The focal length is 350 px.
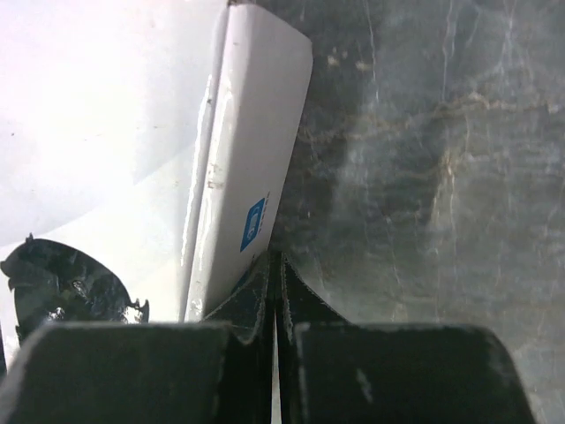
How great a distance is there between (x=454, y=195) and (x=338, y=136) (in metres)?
0.047

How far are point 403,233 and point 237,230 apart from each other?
0.216 ft

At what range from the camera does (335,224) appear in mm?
140

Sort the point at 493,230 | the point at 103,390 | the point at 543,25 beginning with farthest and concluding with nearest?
the point at 493,230 > the point at 543,25 > the point at 103,390

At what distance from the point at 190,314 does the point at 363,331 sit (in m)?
0.081

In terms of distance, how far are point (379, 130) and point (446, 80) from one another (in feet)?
0.086

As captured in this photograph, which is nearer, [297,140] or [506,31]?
[506,31]

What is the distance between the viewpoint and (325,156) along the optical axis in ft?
0.437

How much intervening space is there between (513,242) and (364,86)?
0.077 m

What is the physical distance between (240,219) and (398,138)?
0.063m

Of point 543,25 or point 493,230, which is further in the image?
point 493,230

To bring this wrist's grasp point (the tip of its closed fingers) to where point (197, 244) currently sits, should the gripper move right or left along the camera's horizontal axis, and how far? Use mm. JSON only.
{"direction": "left", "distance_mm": 21}

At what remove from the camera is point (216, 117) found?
0.083 meters

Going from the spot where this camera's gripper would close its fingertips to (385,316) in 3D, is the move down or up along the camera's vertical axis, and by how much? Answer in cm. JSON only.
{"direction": "down", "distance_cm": 2.3}

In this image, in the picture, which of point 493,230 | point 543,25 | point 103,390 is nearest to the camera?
point 103,390

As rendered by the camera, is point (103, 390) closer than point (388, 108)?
Yes

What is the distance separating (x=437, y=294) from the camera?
13.6 cm

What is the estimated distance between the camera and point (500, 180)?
11.7 centimetres

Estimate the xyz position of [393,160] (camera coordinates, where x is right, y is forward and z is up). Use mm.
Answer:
(41, 126, 19)

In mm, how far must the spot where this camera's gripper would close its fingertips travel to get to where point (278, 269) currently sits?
26

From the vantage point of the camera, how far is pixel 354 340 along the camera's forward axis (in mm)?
33

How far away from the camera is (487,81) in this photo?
109 millimetres

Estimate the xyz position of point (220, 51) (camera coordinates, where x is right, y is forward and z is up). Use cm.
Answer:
(-1.4, 7.8, 3.7)

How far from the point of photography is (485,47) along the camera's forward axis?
0.350 feet

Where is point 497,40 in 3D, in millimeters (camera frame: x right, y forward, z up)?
(67, 105, 53)

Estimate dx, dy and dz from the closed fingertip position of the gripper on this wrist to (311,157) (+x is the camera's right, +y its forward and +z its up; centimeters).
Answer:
(1.4, -1.4, 4.2)

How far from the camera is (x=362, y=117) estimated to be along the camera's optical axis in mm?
125
